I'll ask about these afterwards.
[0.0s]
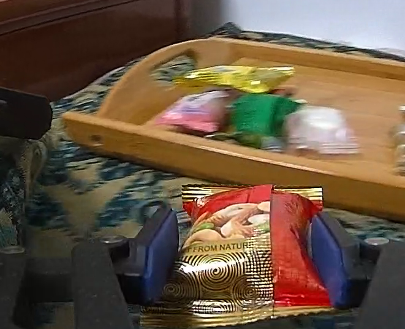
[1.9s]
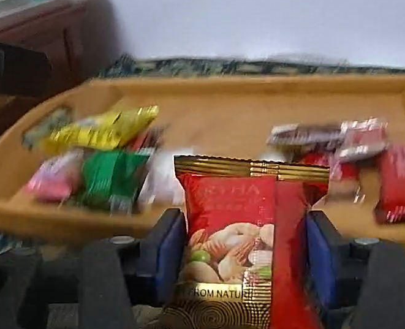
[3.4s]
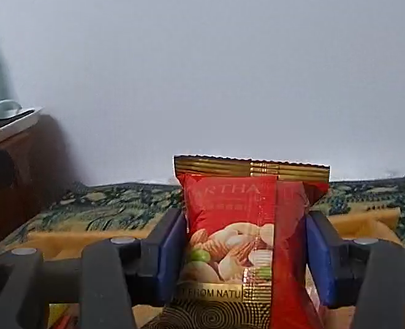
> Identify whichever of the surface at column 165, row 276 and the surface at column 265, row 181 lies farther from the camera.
the surface at column 265, row 181
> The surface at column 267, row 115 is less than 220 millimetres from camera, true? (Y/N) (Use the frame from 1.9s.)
N
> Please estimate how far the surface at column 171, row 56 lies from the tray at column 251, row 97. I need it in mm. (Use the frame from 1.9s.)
326 millimetres
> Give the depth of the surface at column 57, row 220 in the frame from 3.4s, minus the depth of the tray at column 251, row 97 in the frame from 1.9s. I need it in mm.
137 millimetres
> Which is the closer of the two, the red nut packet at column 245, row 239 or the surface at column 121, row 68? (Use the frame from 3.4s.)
the red nut packet at column 245, row 239
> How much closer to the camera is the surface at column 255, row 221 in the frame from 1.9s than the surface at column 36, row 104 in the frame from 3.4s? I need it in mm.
594 millimetres
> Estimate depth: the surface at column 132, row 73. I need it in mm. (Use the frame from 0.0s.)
363 millimetres
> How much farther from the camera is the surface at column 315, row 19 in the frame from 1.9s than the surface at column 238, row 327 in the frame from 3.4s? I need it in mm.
510 millimetres
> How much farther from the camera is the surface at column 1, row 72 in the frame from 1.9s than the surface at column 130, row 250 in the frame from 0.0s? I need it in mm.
30 millimetres
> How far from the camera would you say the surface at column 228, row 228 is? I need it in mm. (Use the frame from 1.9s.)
137 millimetres
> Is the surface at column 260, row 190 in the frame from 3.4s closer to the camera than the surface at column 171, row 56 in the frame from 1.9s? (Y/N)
Y
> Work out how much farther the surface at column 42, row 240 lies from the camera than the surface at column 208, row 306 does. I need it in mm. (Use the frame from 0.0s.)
122 millimetres
